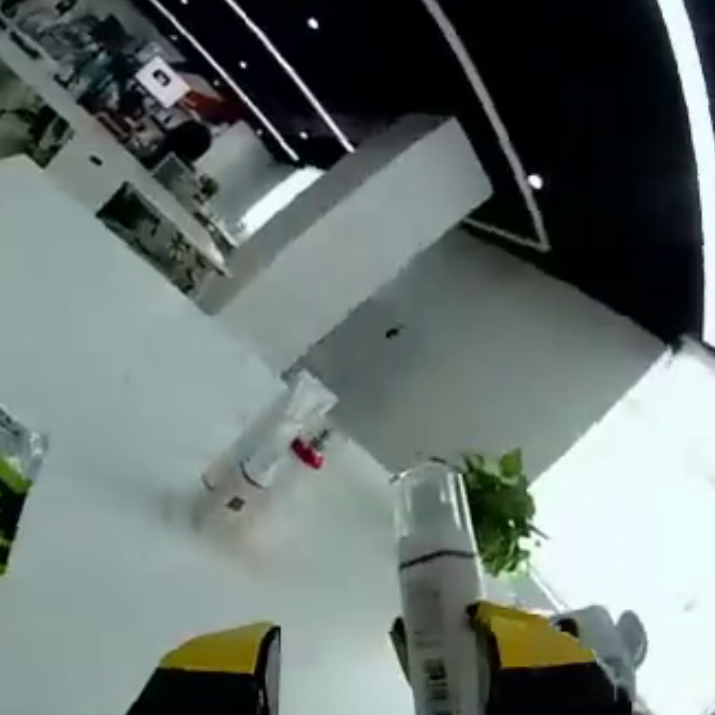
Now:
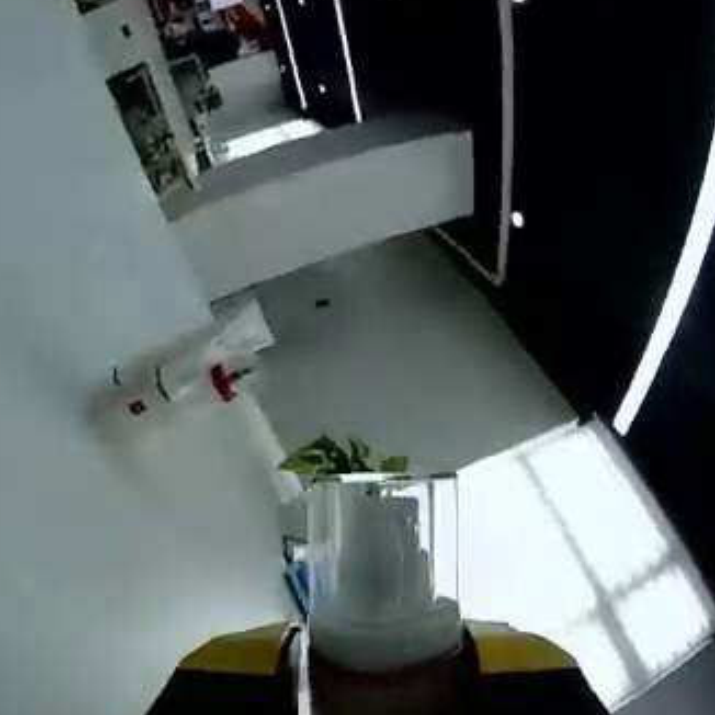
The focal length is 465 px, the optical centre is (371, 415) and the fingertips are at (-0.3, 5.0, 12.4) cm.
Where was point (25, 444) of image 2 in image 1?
[139, 569]
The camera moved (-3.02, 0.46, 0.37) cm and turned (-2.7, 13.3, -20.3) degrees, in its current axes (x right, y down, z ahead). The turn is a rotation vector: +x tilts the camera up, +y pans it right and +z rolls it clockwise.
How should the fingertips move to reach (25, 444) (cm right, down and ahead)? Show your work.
Match in image 1: (139, 569)
Lens distortion: too large to triangulate
Depth ≈ 25.2 cm
Right of the camera ≈ -23.7 cm
Down from the camera ≈ 2.0 cm
From the fingertips = (right, down, depth) − fingertips = (-23.7, 2.0, 25.2) − (-0.3, 5.0, 12.4) = (-23.4, -3.0, 12.8) cm
Would closing now pinch that exact spot? no
